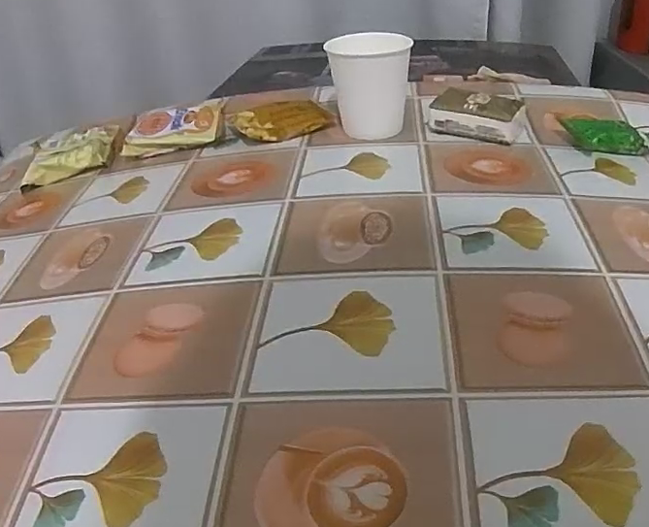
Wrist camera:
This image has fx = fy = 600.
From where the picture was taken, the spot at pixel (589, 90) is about 56.1 cm away.
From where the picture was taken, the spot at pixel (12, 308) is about 36.3 cm away.
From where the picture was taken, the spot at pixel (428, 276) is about 32.8 cm away.
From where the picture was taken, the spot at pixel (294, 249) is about 36.7 cm away.
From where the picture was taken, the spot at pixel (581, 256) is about 33.4 cm away.
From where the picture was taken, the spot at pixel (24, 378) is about 30.0 cm away.
